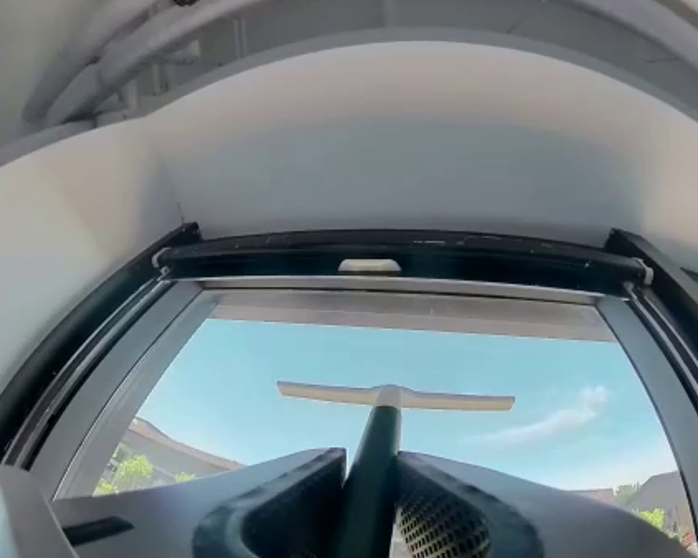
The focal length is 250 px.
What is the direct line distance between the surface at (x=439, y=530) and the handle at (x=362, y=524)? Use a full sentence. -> Taking depth into account, the surface at (x=439, y=530) and the handle at (x=362, y=524) are 2.9 centimeters apart.
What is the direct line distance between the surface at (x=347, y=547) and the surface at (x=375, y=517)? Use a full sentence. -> Taking depth into account, the surface at (x=347, y=547) and the surface at (x=375, y=517) are 1.7 centimeters apart.
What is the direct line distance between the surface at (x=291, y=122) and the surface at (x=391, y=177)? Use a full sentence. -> Taking depth into account, the surface at (x=291, y=122) and the surface at (x=391, y=177) are 19.0 centimeters apart.
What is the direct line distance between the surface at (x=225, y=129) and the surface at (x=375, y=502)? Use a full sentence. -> Taking depth into account, the surface at (x=225, y=129) and the surface at (x=375, y=502) are 55.5 centimeters apart.
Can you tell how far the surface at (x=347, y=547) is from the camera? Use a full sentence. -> The surface at (x=347, y=547) lies at roughly 5.3 centimeters from the camera.
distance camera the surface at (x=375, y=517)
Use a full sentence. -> Measured from the camera, the surface at (x=375, y=517) is 6.6 centimeters away.
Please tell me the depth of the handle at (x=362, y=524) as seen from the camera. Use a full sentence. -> The handle at (x=362, y=524) appears at a camera distance of 6.3 centimeters.
